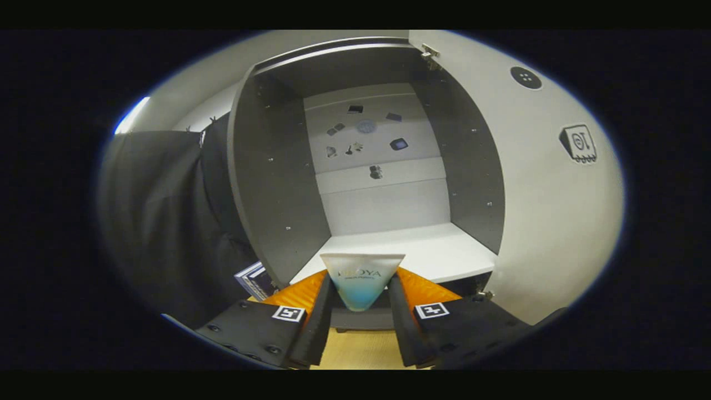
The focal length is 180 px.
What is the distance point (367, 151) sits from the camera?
1.615 ft

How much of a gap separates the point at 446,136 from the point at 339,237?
434mm

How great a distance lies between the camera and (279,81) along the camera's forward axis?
329 millimetres

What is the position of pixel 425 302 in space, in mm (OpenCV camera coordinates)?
(40, 68, 93)

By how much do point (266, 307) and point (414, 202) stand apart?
0.482 m

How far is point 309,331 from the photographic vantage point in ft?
0.220

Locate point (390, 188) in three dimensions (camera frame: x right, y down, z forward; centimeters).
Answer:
(8.6, -6.2, 50.4)

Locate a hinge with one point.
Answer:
(429,55)

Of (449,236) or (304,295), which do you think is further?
(449,236)

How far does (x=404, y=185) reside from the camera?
0.498 m

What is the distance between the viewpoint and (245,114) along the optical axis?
222 mm

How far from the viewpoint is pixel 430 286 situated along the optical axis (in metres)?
0.109

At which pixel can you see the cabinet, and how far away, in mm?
[277,184], 319 mm

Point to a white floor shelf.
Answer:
[422, 249]

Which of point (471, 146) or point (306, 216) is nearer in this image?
point (471, 146)

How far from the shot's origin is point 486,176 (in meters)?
0.254

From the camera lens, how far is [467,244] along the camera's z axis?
0.333 m

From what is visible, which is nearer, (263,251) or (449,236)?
(263,251)

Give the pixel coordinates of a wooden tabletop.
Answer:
(360,347)

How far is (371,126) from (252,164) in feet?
1.182

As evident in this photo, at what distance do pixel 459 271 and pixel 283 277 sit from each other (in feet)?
0.982
